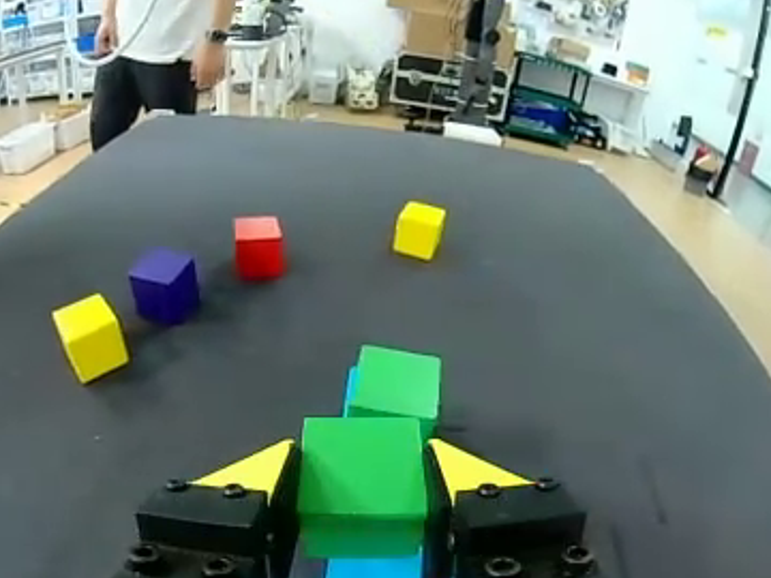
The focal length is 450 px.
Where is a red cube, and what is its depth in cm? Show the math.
Position in the image: (258, 234)
Edges: (256, 216), (261, 278)
Span in the image = √((261 − 256)² + (278 − 216)²) = 62 px
Physical span ≈ 4.1 cm
Depth = focal length × physical span ÷ span in the image = 450 × 4.1 ÷ 62 = 29.8 cm
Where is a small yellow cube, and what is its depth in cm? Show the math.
Position in the image: (418, 234)
Edges: (413, 255), (426, 203)
Span in the image = √((426 − 413)² + (255 − 203)²) = 54 px
Physical span ≈ 4.1 cm
Depth = focal length × physical span ÷ span in the image = 450 × 4.1 ÷ 54 = 34.2 cm
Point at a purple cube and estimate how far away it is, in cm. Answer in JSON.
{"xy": [165, 275], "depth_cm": 23.5}
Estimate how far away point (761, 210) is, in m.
2.771
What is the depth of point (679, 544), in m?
0.154
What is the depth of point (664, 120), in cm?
392.1
